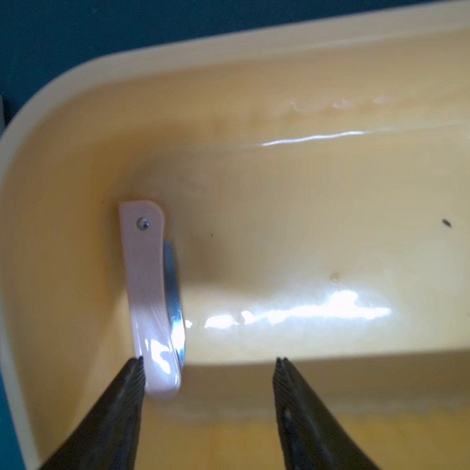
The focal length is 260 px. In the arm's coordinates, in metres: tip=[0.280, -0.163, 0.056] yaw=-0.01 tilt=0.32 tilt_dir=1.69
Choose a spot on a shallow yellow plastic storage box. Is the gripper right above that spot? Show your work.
Shallow yellow plastic storage box: at (359, 159)
Going straight down, the gripper lands at: (215, 321)
Offset right in the image ≈ 0.066 m
Offset up in the image ≈ 0.075 m
Image right, in the arm's axes = (cos(yaw), sin(yaw)) = (cos(-0.01), sin(-0.01)) = (1.000, -0.010)
Image up, in the arm's axes = (-sin(yaw), cos(yaw)) = (0.010, 1.000)
Move = offset right * image right + offset up * image up = 0.066 * (1.000, -0.010) + 0.075 * (0.010, 1.000) = (0.067, 0.074) m
Target = tip + move = (0.280, -0.163) + (0.067, 0.074) = (0.347, -0.089) m
Length of the move = sqrt(0.067^2 + 0.074^2) = 0.100 m
Lined up (within 0.02 m)? 0.100 >= 0.02, so no
